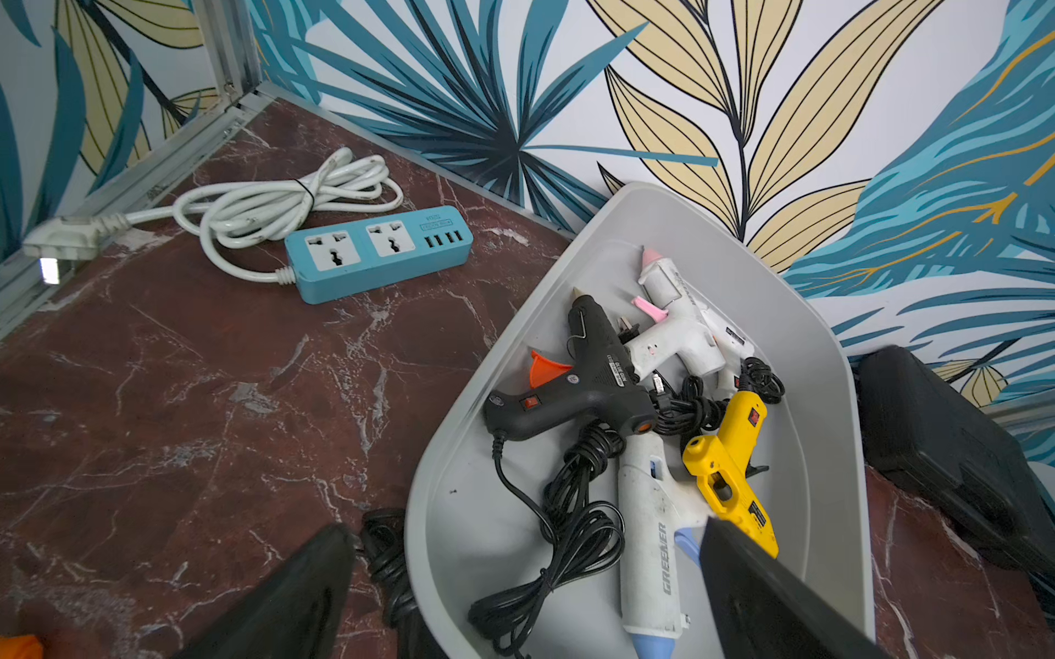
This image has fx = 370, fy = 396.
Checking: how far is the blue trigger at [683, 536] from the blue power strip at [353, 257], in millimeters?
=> 356 mm
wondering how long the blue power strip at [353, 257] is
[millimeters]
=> 157 mm
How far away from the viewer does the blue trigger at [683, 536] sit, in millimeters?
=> 313 mm
